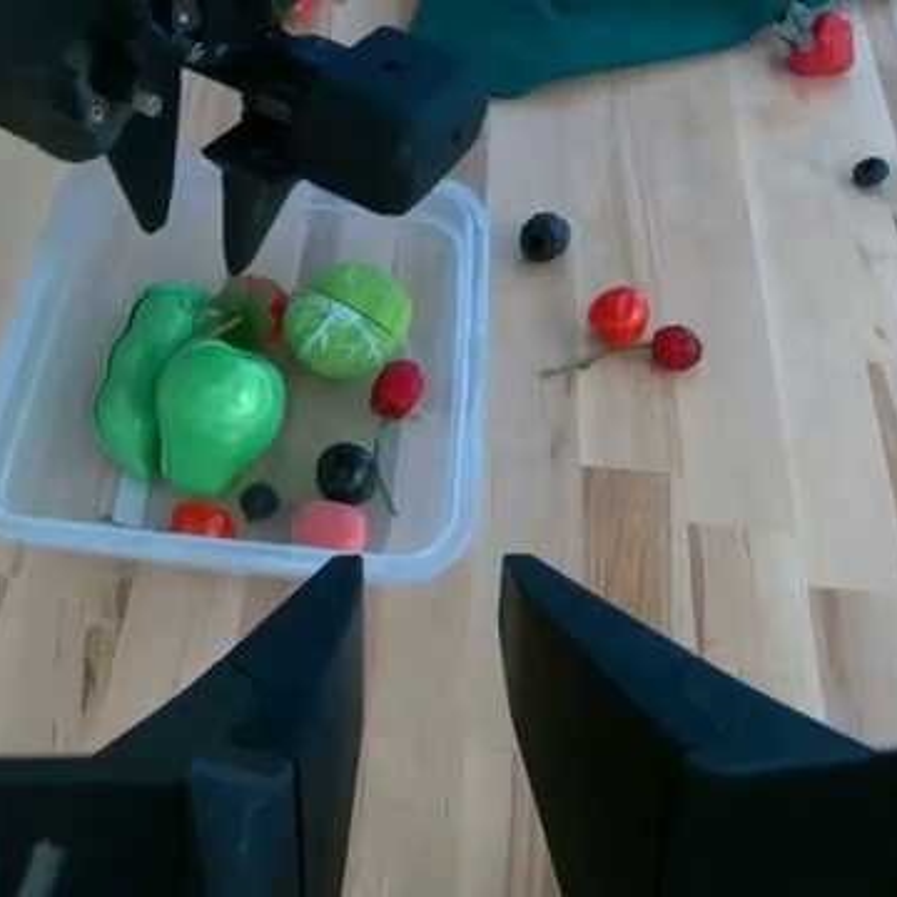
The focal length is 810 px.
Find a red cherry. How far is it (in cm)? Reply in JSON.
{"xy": [397, 387], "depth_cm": 33.7}
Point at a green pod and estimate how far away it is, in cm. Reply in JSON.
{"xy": [170, 302], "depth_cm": 34.7}
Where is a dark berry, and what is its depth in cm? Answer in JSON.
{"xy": [546, 232], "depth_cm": 38.3}
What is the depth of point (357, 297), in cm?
33.8
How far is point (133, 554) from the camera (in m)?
0.30
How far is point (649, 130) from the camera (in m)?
0.45
